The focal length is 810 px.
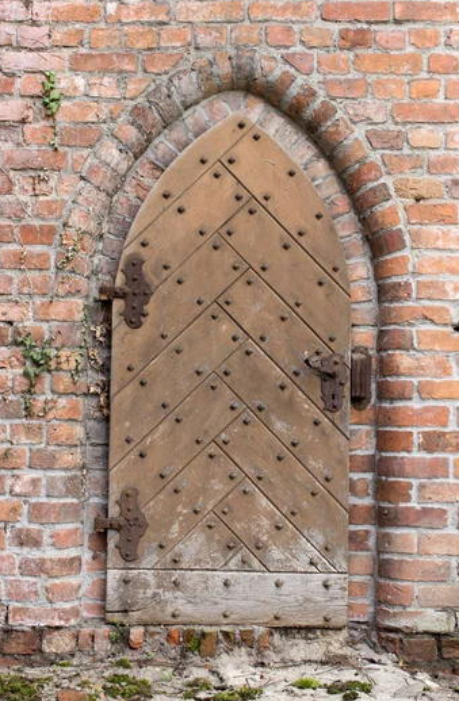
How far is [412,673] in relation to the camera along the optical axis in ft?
10.2

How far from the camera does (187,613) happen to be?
3.21 m

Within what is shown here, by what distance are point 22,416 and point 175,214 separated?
1010mm

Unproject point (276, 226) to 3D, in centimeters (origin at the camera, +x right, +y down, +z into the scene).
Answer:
(19, -50, 331)

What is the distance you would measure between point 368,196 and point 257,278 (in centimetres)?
55

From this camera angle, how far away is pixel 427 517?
3155 mm

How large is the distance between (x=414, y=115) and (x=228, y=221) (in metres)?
0.85

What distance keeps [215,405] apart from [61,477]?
2.19 feet

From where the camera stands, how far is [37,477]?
3.19 meters

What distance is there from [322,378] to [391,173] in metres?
0.86

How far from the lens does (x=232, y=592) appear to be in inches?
126

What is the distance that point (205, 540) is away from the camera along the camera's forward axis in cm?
322

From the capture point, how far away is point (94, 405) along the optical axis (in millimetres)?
3295

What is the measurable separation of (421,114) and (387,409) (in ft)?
3.87

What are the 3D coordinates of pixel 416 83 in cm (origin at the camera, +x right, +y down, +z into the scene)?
(74, -106, 324)

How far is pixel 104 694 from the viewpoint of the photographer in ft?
9.43

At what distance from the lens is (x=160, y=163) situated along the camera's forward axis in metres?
3.34

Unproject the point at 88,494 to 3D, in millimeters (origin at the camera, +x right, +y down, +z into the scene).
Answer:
(-567, 581, 3272)
